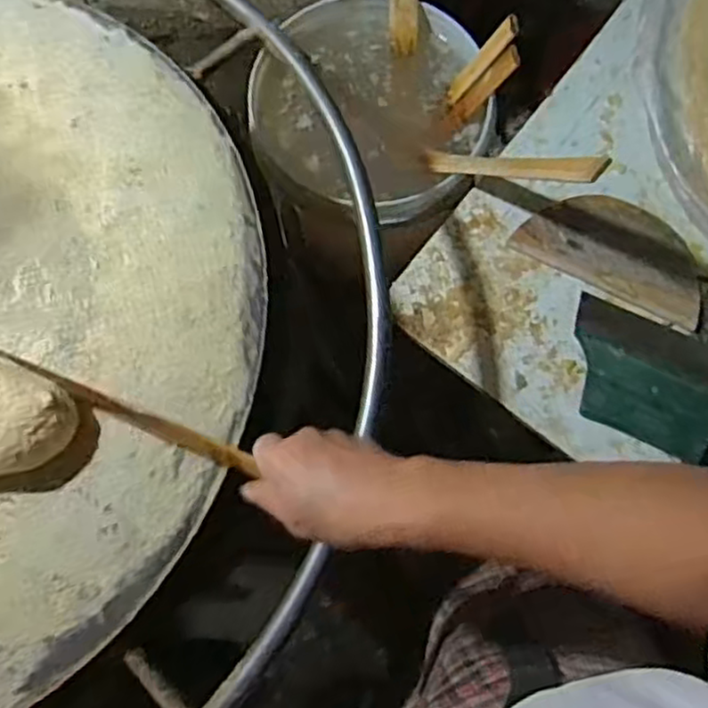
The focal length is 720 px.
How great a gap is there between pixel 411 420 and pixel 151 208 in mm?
636

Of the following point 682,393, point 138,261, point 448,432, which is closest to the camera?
point 138,261

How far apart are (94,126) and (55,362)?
0.675 ft

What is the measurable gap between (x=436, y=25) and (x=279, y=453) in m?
0.622

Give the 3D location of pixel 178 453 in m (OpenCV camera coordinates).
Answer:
(-0.127, 0.069, 0.550)

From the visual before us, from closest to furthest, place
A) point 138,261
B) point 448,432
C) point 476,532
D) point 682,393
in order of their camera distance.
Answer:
point 476,532, point 138,261, point 682,393, point 448,432

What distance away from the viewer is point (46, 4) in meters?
0.645

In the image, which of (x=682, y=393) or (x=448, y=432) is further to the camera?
(x=448, y=432)

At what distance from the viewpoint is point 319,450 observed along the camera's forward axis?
0.470 m

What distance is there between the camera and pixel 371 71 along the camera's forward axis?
33.72 inches

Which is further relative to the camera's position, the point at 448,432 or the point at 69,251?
the point at 448,432

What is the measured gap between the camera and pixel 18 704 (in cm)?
53.0

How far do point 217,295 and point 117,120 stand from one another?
18.5 cm

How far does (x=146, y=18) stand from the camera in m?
0.983

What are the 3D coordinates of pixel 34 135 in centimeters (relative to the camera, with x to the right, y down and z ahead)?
(-27.0, -19.1, 61.6)

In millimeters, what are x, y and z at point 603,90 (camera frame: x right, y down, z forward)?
(298, -317, 802)

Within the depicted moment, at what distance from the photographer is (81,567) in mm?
542

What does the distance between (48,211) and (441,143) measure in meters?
0.436

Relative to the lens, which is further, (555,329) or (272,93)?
(272,93)

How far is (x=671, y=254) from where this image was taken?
743 mm

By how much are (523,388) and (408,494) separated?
34.2 centimetres

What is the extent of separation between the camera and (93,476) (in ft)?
1.815

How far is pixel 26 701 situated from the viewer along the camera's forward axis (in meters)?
0.531
